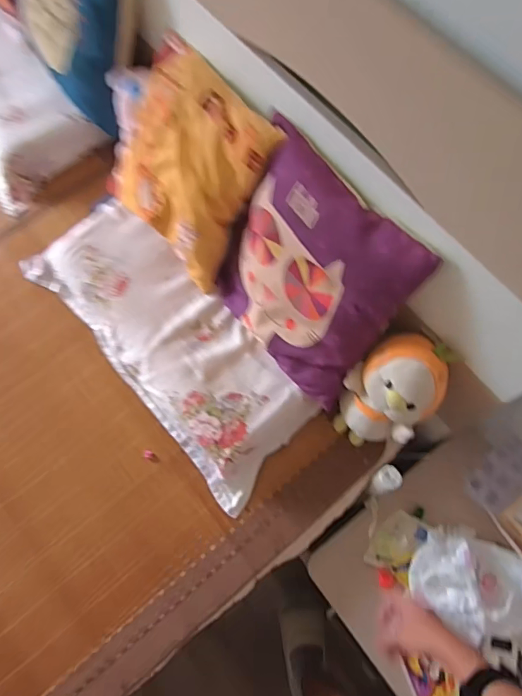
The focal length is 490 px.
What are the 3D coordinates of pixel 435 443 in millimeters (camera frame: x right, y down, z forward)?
(342, 186, 953)

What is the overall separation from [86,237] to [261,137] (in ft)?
1.424

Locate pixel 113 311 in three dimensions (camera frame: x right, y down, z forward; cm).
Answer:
(-28.6, -7.0, 94.4)

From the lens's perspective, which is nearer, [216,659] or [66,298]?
[66,298]

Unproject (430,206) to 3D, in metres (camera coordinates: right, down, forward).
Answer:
(0.233, -0.195, 0.671)

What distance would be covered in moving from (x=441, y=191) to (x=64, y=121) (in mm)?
875

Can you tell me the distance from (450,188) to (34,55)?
3.376 ft

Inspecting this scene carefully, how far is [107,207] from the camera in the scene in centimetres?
99.3

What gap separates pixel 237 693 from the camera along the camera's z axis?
4.172ft

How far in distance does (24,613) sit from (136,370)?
1.488ft

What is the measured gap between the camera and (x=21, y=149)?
105.9 centimetres

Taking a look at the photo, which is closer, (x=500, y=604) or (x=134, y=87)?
(x=500, y=604)

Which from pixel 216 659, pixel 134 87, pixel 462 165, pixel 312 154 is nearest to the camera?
pixel 462 165

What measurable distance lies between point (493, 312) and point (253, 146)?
0.428m

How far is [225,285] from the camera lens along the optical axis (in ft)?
3.036

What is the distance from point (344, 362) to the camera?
0.781 metres

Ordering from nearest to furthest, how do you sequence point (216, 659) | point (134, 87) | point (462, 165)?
point (462, 165) < point (134, 87) < point (216, 659)

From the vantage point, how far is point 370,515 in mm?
919

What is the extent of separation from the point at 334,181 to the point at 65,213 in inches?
27.58

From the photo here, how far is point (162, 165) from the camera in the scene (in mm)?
866

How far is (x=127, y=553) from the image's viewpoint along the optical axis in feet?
2.801

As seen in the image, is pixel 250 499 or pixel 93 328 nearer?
pixel 250 499

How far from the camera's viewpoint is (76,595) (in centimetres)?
82.9
